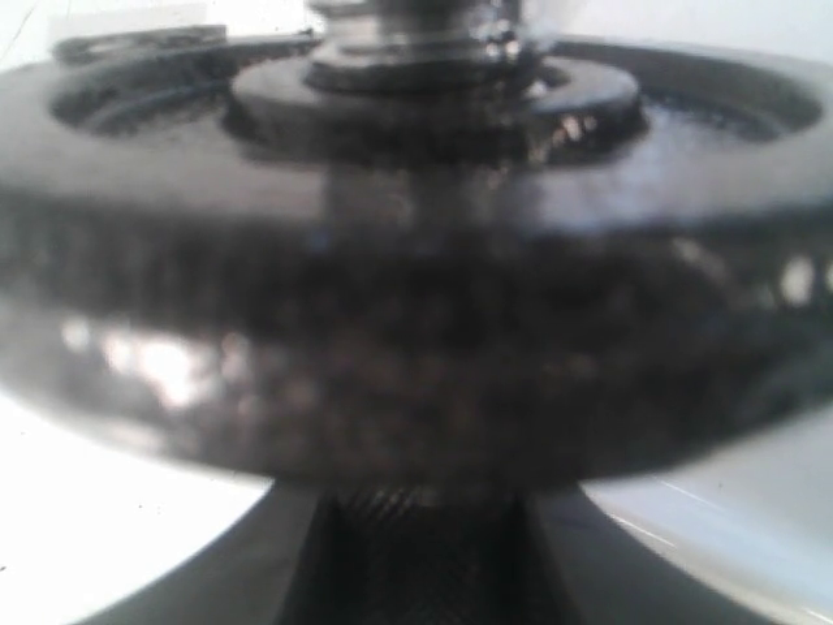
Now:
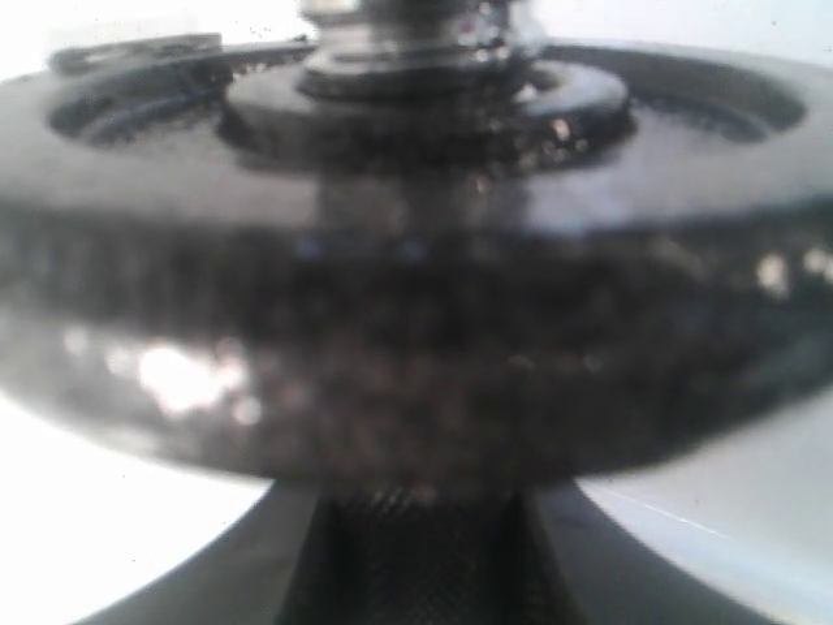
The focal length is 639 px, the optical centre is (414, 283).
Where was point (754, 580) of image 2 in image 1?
[772, 567]
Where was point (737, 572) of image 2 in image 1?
[756, 558]
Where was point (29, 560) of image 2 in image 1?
[30, 496]
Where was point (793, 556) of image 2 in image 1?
[813, 547]
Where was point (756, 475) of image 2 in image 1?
[784, 465]
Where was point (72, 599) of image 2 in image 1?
[73, 538]
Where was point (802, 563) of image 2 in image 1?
[822, 554]
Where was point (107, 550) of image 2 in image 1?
[113, 491]
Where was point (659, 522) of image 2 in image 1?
[682, 504]
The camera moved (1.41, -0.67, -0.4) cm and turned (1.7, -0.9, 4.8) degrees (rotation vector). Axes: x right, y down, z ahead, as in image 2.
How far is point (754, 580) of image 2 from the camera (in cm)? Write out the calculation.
In image 1: (772, 567)
Lens distortion: small
Corrected for the turn = (772, 567) rotated by (-1.7, 0.9, -4.8) degrees = (814, 560)
Disparity in x = 814 − 754 = 60 px
Pixels from centre = 814 − 414 = 400 px
Depth = (focal length × move right − pixels from centre × move ahead) ÷ disparity = (639 × 1.41 − 400 × (-0.4)) ÷ 60 = (900.99 − (-160)) ÷ 60 = 1060.99 ÷ 60 = 17.7 cm
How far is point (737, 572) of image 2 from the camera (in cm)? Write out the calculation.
In image 1: (756, 558)
Lens distortion: small
Corrected for the turn = (756, 558) rotated by (-1.7, 0.9, -4.8) degrees = (797, 552)
Disparity in x = 797 − 737 = 60 px
Pixels from centre = 797 − 414 = 383 px
Depth = (focal length × move right − pixels from centre × move ahead) ÷ disparity = (639 × 1.41 − 383 × (-0.4)) ÷ 60 = (900.99 − (-153.2)) ÷ 60 = 1054.19 ÷ 60 = 17.6 cm
